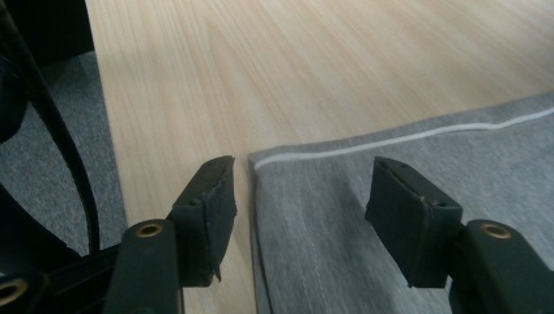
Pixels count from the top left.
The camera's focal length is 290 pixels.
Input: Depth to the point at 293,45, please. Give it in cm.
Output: Its depth is about 16.9 centimeters.
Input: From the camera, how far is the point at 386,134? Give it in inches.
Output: Its depth is about 5.4 inches.
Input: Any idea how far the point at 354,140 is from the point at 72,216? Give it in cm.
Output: approx 89.5 centimeters
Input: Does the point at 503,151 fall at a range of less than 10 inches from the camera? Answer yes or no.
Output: Yes
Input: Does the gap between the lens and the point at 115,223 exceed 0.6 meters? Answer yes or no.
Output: Yes
